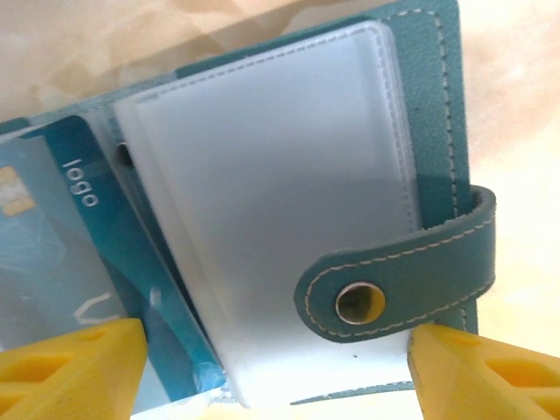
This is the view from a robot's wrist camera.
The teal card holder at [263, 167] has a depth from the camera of 3.0 in.
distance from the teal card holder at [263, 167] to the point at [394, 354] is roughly 2.4 in
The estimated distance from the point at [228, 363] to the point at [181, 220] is 1.7 in.
